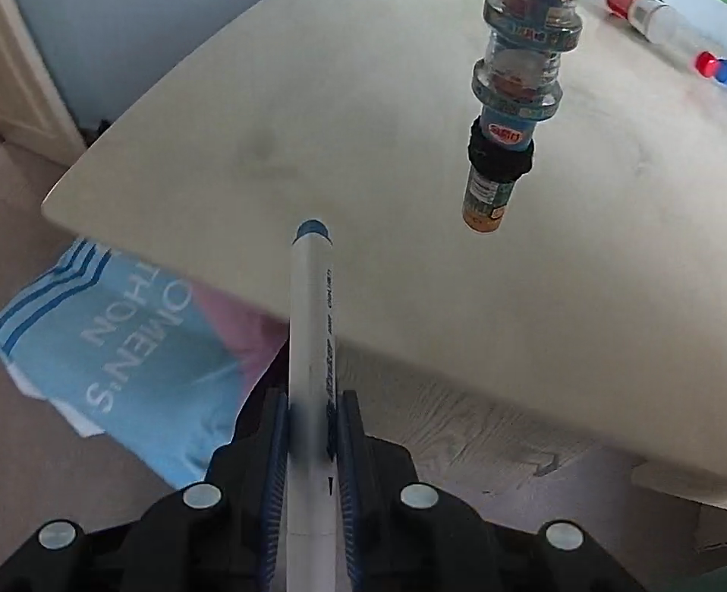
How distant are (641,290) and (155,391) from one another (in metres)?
0.54

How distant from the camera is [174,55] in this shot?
1011mm

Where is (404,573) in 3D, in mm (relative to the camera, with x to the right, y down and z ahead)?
(8, 45, 67)

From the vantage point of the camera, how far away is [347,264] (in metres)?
0.28

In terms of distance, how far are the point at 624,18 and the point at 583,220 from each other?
1.433 feet

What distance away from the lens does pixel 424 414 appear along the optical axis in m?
0.57

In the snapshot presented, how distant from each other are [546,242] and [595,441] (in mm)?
128

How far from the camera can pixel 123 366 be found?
55.7cm

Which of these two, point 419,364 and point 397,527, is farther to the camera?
point 419,364

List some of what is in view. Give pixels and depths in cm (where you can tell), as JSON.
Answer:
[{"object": "ridged clear bottle", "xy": [527, 53]}, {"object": "table", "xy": [652, 296], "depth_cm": 26.5}, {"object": "marker", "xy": [310, 372], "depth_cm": 12.5}]

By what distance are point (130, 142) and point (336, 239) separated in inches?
8.21

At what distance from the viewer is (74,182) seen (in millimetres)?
323

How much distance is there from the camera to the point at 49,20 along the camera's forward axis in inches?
39.36

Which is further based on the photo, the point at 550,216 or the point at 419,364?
the point at 550,216

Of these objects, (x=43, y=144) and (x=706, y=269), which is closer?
(x=706, y=269)

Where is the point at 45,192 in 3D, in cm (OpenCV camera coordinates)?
(-113.0, -38.0, 137.1)

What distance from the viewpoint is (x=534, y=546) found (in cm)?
6.5

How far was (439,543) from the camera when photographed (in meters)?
0.07
